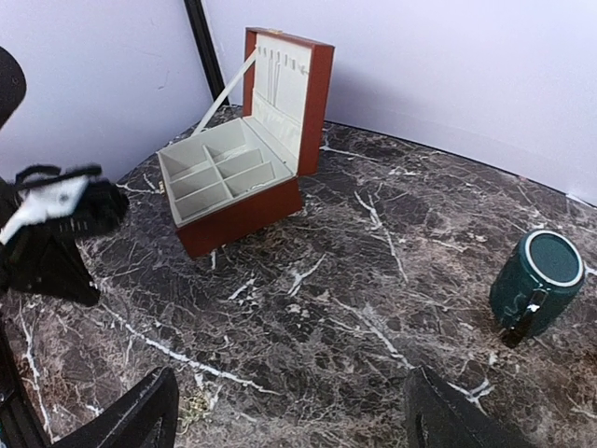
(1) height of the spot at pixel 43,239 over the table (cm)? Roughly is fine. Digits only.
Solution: 20
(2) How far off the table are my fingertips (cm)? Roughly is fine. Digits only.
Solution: 21
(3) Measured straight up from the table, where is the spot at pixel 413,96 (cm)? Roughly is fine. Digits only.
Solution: 7
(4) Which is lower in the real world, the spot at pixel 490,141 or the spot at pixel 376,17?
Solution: spot at pixel 490,141
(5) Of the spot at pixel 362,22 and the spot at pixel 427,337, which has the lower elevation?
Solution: spot at pixel 427,337
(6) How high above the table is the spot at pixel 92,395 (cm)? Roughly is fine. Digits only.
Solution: 0
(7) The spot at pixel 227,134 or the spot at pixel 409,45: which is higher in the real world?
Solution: spot at pixel 409,45
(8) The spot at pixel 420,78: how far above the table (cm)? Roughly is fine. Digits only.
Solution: 11
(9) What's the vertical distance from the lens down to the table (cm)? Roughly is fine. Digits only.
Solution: 31
